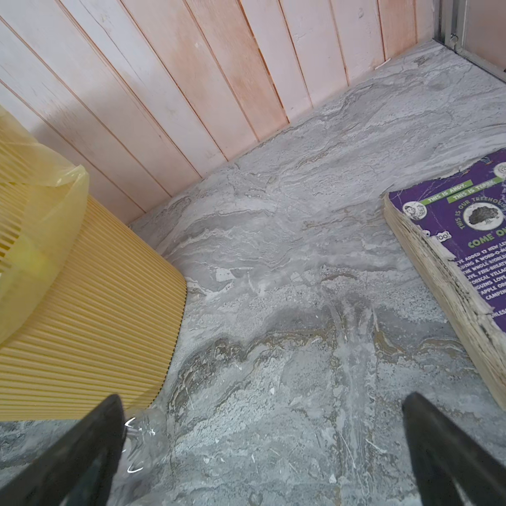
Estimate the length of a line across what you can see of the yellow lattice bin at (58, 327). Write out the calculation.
Real size ~ 23.3 cm
Edges: (31, 138), (31, 419)
Apparent size = 419 - 138 = 281 px
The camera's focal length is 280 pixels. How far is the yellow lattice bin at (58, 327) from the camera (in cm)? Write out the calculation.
Distance = focal length * real size / apparent size = 280 * 23.3 / 281 = 23.2 cm
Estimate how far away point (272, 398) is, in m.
0.292
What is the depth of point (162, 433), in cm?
32.6
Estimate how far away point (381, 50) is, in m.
0.477
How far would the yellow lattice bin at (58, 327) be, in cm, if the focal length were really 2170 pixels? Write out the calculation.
Distance = focal length * real size / apparent size = 2170 * 23.3 / 281 = 179.9 cm
